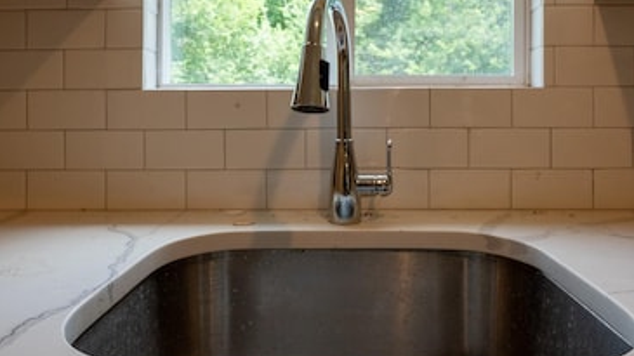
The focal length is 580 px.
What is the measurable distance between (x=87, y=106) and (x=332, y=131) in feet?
1.67

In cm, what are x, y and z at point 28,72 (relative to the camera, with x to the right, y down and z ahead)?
(-59, -22, 119)

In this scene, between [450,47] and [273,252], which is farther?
[450,47]

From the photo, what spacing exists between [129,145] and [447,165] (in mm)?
658

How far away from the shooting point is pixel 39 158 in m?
1.21

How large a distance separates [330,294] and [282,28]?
1.98ft

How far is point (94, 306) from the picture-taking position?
68cm

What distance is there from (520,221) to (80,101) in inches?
35.8

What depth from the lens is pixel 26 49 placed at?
118 cm

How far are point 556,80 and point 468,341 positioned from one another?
555 mm

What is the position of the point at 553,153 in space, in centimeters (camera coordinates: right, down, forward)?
(49, -5, 118)

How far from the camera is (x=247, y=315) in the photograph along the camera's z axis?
3.44 feet

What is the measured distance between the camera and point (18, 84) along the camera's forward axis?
3.91 ft

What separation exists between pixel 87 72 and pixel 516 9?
93 cm

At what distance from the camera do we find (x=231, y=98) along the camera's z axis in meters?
1.18

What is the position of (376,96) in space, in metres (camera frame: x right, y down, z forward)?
(0.12, -0.17, 1.18)

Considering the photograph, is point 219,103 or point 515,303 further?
point 219,103

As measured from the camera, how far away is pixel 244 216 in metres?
1.16

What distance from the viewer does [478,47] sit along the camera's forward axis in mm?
1264

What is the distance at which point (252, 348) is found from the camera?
104cm
